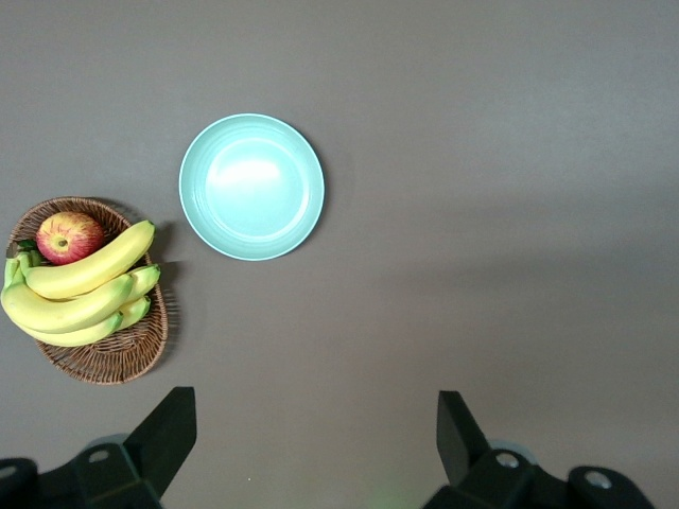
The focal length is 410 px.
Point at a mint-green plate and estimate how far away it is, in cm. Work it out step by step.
Location: (251, 187)
Edges: (251, 113), (251, 260)
Apparent span = 260 - 113 = 147 px
Real span ~ 19.8 cm
Depth = focal length * real span / apparent span = 410 * 19.8 / 147 = 55.2 cm
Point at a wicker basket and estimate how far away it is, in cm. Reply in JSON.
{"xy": [110, 355], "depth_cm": 62.1}
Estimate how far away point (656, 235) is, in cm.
59.4
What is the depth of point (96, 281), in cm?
52.3
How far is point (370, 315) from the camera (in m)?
0.616
